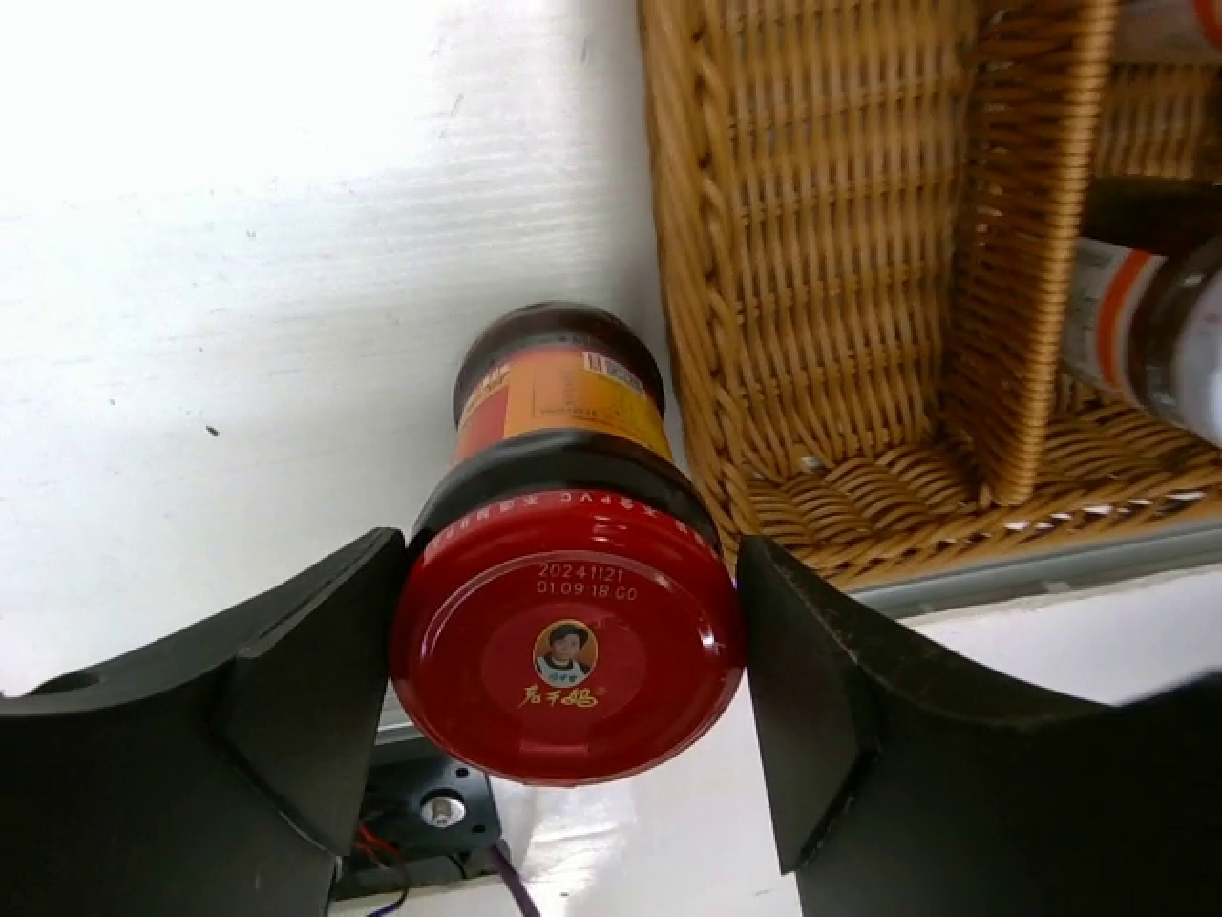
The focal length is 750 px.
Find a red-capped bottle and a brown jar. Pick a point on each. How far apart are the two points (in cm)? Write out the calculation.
Red-capped bottle: at (566, 644), depth ≈ 13.0 cm
Brown jar: at (1142, 323), depth ≈ 18.7 cm
Offset in the image plane ≈ 15.8 cm
Depth offset = 18.7 − 13.0 = 5.7 cm
Distance = √(offset in the image plane² + depth offset²) = √(15.8² + 5.7²) = 16.8 cm
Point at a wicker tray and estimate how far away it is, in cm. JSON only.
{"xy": [875, 163], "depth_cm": 22.9}
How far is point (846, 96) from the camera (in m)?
0.22
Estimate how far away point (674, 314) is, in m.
0.19
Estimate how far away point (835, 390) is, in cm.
26.5
